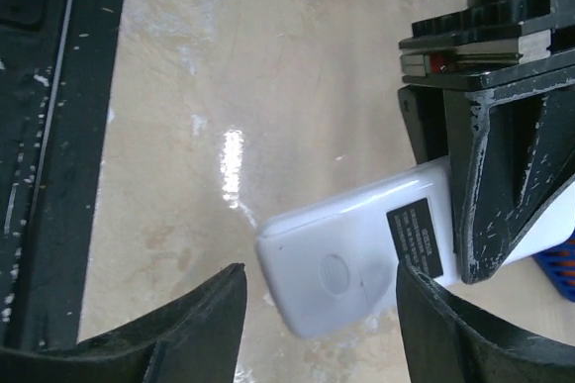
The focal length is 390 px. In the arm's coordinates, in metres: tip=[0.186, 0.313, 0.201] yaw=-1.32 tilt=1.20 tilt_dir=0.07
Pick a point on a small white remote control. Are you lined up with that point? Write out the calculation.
Small white remote control: at (331, 253)
Where the gripper would land if lowered vertically: (320, 271)
Gap right in the picture ≈ 0.002 m
Gap up in the picture ≈ 0.007 m
Picture right, in the arm's axes = (cos(yaw), sin(yaw)) = (cos(-1.32), sin(-1.32)) = (0.248, -0.969)
Picture up, in the arm's axes = (-sin(yaw), cos(yaw)) = (0.969, 0.248)
Move = gap right × picture right + gap up × picture up = 0.002 × (0.248, -0.969) + 0.007 × (0.969, 0.248) = (0.007, 0.000) m
Target = tip + move = (0.186, 0.313) + (0.007, 0.000) = (0.193, 0.313) m
Length of the move = √(0.007² + 0.000²) = 0.007 m
Lined up (within 0.02 m)? 0.007 < 0.02, so yes
